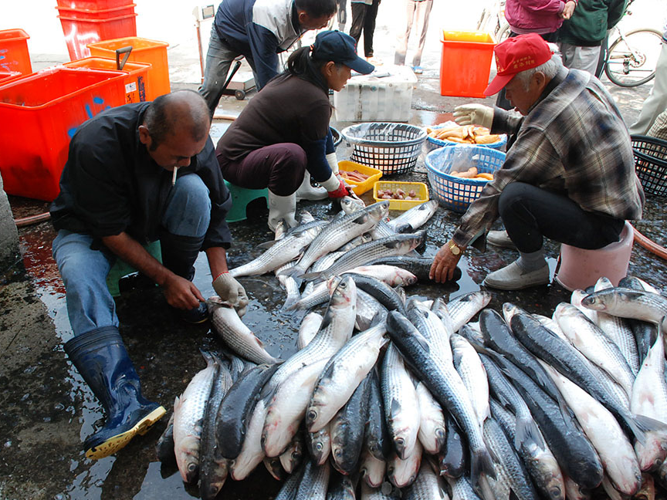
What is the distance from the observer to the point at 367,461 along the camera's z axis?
2063 mm

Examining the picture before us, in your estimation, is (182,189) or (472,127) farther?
(472,127)

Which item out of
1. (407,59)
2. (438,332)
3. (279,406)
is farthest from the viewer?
(407,59)

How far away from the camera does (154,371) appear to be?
2.75m

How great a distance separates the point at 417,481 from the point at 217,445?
2.77 feet

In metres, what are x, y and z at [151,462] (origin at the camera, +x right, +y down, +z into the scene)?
(-0.84, 0.98, 2.25)

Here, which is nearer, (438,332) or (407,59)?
(438,332)

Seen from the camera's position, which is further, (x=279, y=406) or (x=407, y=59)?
(x=407, y=59)

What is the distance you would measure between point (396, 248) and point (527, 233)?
3.05 ft

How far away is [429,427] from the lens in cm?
208

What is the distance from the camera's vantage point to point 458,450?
2.02 m

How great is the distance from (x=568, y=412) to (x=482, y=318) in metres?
0.76

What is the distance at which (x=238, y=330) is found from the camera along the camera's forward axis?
2.77 meters

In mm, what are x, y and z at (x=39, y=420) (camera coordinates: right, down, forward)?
(-1467, 854, 2422)

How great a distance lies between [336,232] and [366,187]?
4.15ft

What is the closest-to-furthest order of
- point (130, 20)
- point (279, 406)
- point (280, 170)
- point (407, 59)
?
point (279, 406) → point (280, 170) → point (130, 20) → point (407, 59)

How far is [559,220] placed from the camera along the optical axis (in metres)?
3.18

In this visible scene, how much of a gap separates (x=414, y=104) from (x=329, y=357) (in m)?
6.58

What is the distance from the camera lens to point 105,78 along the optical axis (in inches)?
195

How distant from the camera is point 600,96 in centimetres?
302

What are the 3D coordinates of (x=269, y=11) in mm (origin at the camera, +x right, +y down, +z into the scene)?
(-631, -2365, 4841)

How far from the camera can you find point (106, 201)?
2569 mm

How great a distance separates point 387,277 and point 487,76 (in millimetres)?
6181
